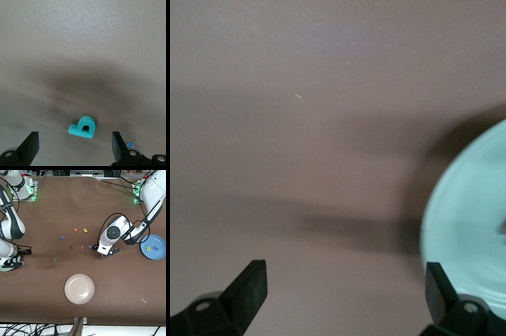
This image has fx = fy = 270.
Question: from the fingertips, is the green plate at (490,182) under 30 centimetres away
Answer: Yes

